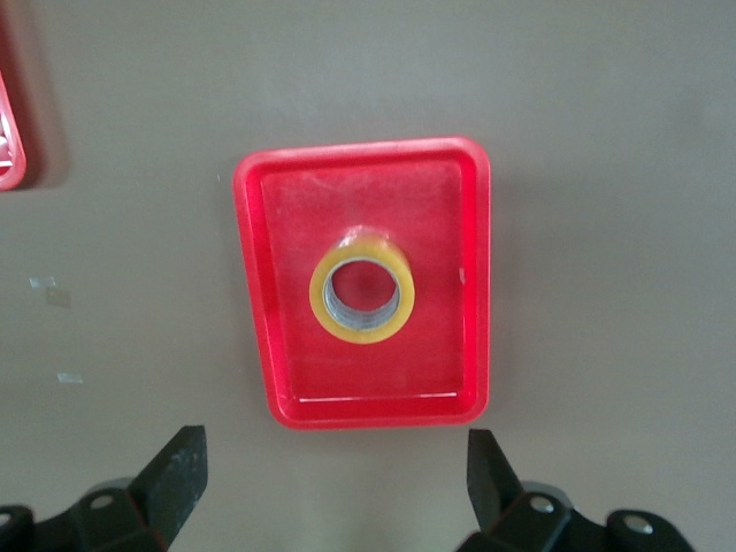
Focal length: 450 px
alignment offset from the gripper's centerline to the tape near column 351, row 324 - left by 1 centimetre; down by 3 centimetres
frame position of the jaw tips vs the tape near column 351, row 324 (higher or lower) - lower
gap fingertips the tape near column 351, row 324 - 33 centimetres
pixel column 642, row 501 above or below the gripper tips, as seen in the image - below
